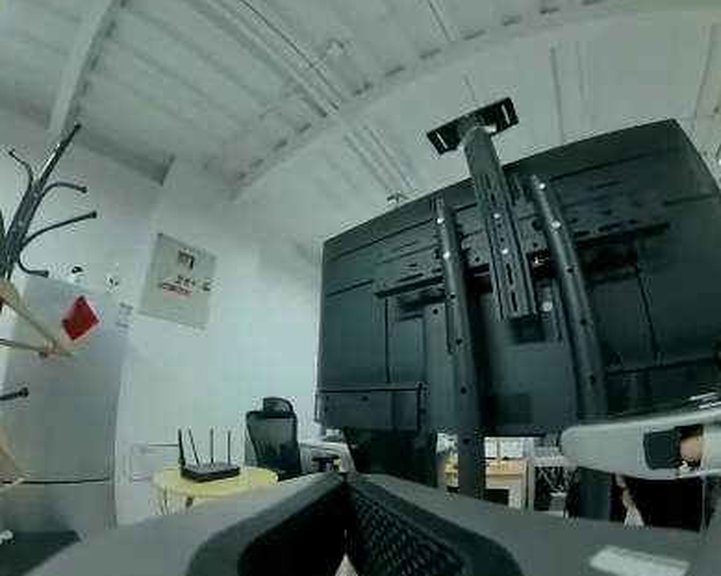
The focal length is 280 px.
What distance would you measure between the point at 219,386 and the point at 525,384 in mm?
1854

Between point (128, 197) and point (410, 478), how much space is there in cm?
249.1

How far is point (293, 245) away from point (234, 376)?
5.428 feet

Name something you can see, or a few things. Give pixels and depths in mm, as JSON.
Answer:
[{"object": "stand", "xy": [505, 260], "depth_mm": 540}]

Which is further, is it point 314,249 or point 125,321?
point 314,249

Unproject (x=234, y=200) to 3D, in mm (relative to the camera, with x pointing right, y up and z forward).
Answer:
(-1053, 769, 2249)

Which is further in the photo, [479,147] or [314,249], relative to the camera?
[314,249]

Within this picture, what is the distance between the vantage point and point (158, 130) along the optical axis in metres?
1.691

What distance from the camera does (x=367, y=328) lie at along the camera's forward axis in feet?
2.631

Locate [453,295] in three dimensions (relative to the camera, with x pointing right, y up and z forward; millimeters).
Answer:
(180, -12, 537)

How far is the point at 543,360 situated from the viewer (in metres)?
0.479

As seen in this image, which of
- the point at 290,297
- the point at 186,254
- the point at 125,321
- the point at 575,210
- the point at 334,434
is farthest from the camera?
the point at 290,297

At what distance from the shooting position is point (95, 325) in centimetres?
92.2

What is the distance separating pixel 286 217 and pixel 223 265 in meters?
0.996

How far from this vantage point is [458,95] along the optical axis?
167.6 centimetres

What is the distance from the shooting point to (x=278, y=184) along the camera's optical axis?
7.742ft

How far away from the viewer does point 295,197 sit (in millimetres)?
2552

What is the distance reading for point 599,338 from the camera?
368mm
